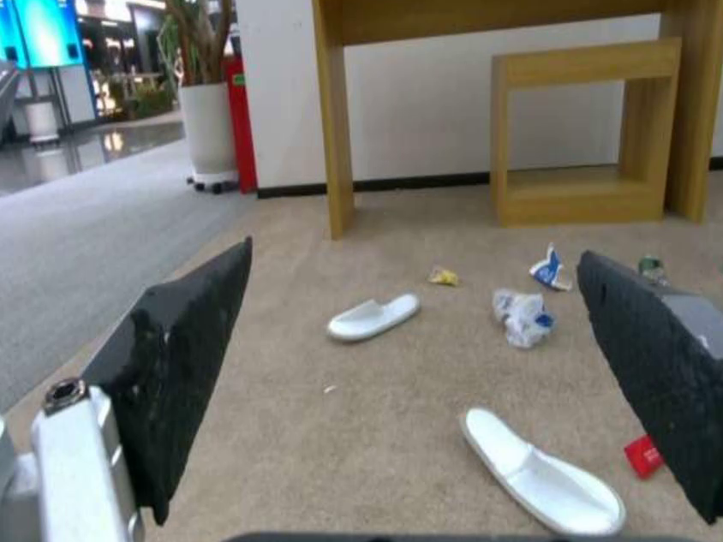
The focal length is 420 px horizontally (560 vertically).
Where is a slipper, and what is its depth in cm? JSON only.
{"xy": [570, 501], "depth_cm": 55.8}
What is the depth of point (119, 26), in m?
6.37
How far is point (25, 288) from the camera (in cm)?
148.8
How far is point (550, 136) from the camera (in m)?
1.98
